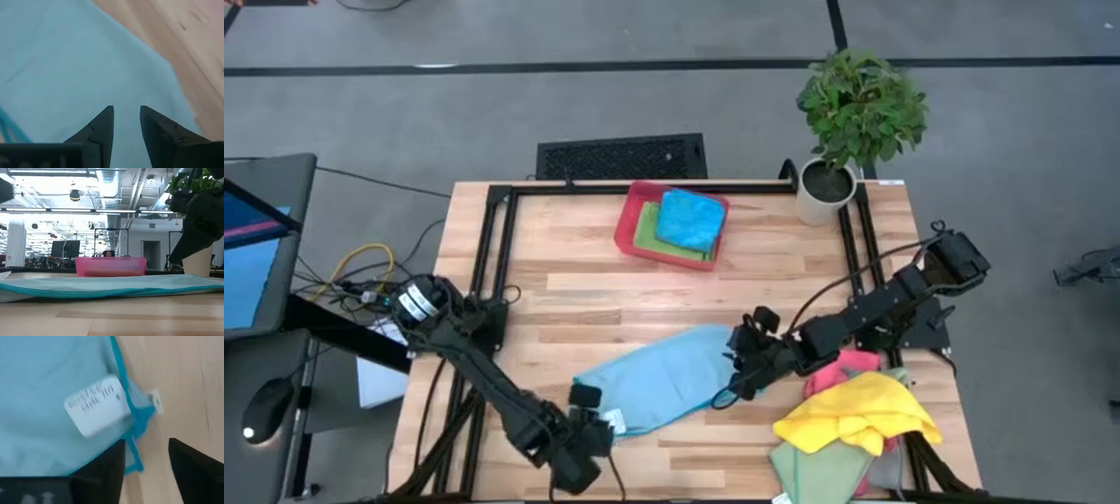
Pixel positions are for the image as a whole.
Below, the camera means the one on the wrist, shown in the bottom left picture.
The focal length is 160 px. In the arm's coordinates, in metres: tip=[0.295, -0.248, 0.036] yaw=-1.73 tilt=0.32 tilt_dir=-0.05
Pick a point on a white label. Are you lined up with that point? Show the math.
White label: at (98, 406)
Spot straight below the gripper: (143, 436)
Error right in the picture ≈ -0.042 m
Error up in the picture ≈ 0.029 m
Picture right, in the arm's axes = (cos(yaw), sin(yaw)) = (cos(-1.73), sin(-1.73)) = (-0.159, -0.987)
Picture up, in the arm's axes = (-sin(yaw), cos(yaw)) = (0.987, -0.159)
Move = error right * picture right + error up * picture up = -0.042 * (-0.159, -0.987) + 0.029 * (0.987, -0.159) = (0.035, 0.037) m
Target = tip + move = (0.295, -0.248) + (0.035, 0.037) = (0.330, -0.211) m
Distance to move = sqrt(0.035^2 + 0.037^2) = 0.051 m
Lined up (within 0.02 m)? 0.051 >= 0.02, so no
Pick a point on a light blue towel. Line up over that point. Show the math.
Light blue towel: at (33, 401)
Spot straight below the gripper: (143, 436)
Error right in the picture ≈ -0.110 m
Error up in the picture ≈ 0.034 m
Picture right, in the arm's axes = (cos(yaw), sin(yaw)) = (cos(-1.73), sin(-1.73)) = (-0.159, -0.987)
Picture up, in the arm's axes = (-sin(yaw), cos(yaw)) = (0.987, -0.159)
Move = error right * picture right + error up * picture up = -0.110 * (-0.159, -0.987) + 0.034 * (0.987, -0.159) = (0.051, 0.103) m
Target = tip + move = (0.295, -0.248) + (0.051, 0.103) = (0.346, -0.145) m
Distance to move = sqrt(0.051^2 + 0.103^2) = 0.115 m
Lined up before moving (within 0.02 m)? 0.115 >= 0.02, so no
